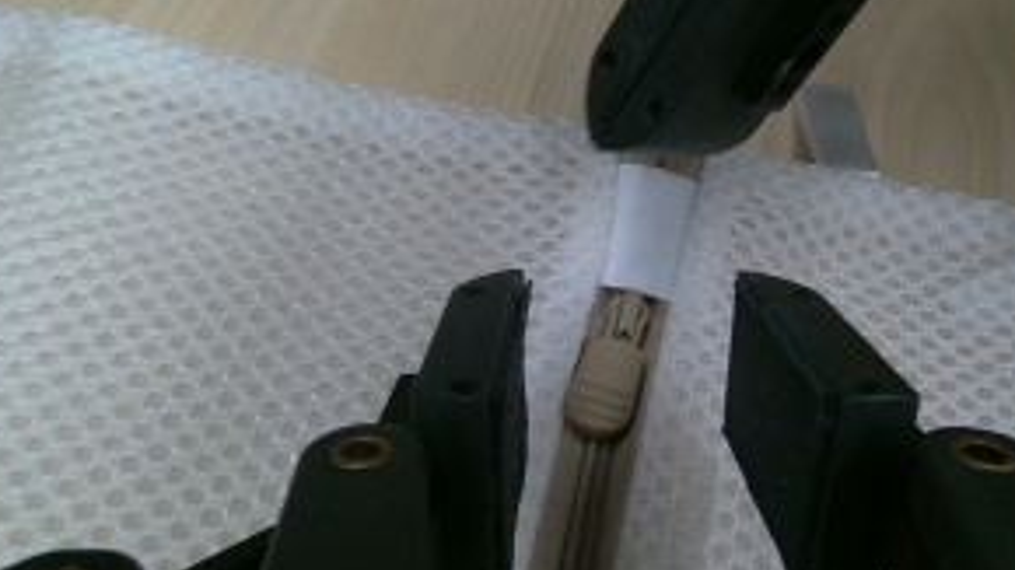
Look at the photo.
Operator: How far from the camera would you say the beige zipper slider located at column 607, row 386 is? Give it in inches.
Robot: ~5.1 in
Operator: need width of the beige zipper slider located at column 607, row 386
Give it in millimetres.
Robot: ~10 mm
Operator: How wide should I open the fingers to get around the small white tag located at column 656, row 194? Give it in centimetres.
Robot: ~1.3 cm
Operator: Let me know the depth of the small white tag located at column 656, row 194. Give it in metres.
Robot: ~0.146 m
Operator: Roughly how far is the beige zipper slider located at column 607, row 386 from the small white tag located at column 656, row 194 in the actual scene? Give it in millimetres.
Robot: ~40 mm
